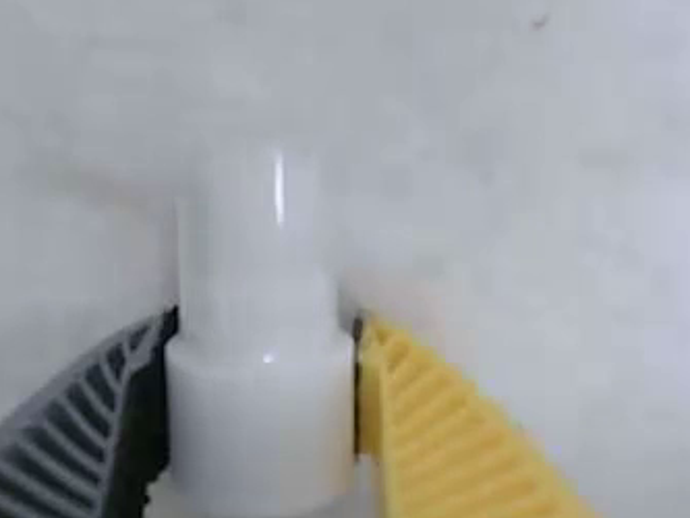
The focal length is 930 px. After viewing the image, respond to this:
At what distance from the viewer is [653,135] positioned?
5.84 inches

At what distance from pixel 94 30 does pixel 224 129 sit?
2.5cm

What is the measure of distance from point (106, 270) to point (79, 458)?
56 millimetres

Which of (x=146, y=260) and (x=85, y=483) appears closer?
(x=85, y=483)

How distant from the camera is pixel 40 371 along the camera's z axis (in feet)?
0.511

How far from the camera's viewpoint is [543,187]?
0.149 metres

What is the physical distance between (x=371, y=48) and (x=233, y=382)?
58mm

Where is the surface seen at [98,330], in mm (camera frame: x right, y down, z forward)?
(-41, 12, 155)

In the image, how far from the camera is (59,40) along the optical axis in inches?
5.50

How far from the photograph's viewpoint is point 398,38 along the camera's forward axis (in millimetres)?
142

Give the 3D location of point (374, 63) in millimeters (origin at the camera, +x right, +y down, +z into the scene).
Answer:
(4, -30, 143)

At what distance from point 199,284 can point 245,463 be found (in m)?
0.023

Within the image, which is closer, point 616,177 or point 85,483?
point 85,483

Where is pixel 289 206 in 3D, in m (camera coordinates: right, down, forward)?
(-0.007, -0.007, 0.119)

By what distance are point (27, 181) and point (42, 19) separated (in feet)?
0.085

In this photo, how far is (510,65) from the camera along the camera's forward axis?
14.4 centimetres

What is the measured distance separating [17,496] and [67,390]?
18 mm

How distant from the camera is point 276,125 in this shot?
14.4 cm

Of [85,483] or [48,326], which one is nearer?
[85,483]

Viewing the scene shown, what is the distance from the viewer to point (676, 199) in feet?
0.497

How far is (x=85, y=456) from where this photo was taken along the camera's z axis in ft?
0.334
